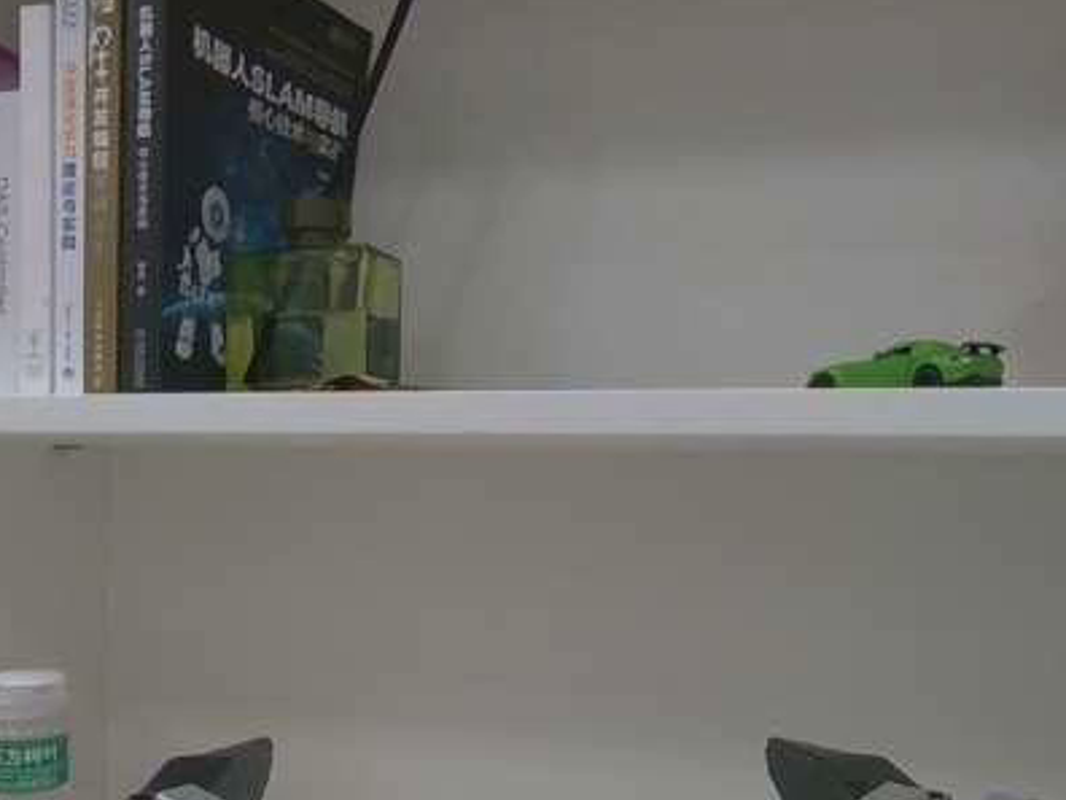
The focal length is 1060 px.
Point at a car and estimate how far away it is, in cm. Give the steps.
Location: (908, 364)
Endpoints: (821, 366), (1007, 362)
Apparent span = √((1007 − 821)² + (366 − 362)²) = 186 px
Actual span ≈ 7.5 cm
Depth = focal length × actual span ÷ apparent span = 1060 × 7.5 ÷ 186 = 42.7 cm
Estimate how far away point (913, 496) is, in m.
0.610
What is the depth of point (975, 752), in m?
0.606
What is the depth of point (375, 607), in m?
0.702
